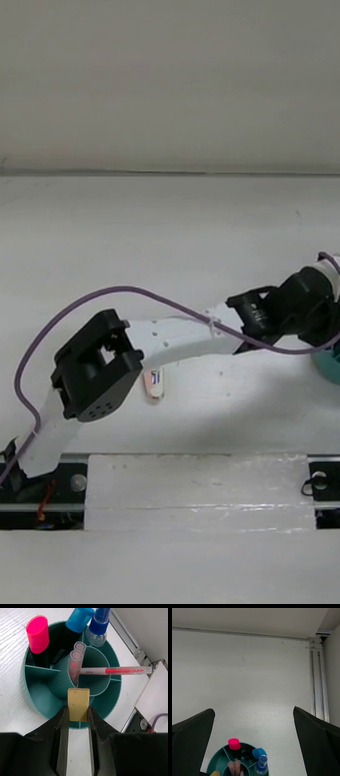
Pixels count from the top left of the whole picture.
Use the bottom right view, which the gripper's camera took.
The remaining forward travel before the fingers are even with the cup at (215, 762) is 12 mm.
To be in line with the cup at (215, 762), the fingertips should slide 107 mm left.
